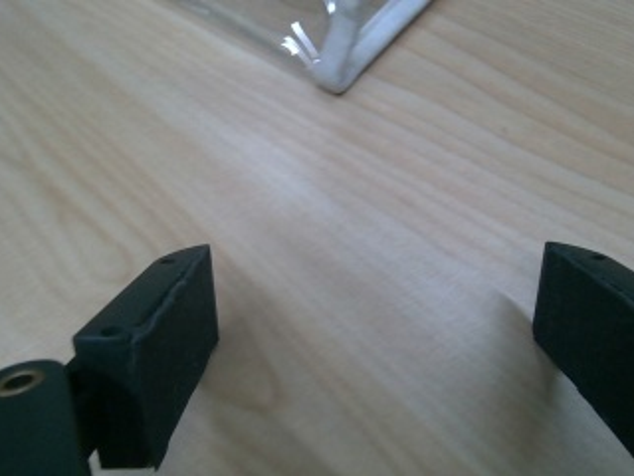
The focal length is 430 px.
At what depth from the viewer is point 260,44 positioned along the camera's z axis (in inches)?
6.19

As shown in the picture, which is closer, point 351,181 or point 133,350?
point 133,350

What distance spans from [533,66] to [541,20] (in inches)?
1.05

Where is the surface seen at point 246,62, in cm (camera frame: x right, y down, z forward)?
(-2.5, -6.2, 15.3)

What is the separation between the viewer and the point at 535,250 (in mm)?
112

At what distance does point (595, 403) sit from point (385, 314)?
0.156 ft

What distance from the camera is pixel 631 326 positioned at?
62 mm

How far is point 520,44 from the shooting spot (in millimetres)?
151

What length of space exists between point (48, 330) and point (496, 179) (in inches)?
4.93

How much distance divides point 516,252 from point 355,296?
44 millimetres

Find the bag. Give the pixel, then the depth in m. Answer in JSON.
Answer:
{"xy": [345, 50], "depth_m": 0.141}

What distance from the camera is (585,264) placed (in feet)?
0.241

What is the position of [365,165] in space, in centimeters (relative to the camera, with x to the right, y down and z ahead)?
(1.5, -2.2, 12.8)

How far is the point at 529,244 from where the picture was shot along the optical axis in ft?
0.369

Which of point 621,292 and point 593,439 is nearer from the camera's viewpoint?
point 621,292

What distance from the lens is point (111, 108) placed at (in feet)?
0.475

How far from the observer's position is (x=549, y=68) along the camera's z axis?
0.145 metres

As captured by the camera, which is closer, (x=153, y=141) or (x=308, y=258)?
(x=308, y=258)
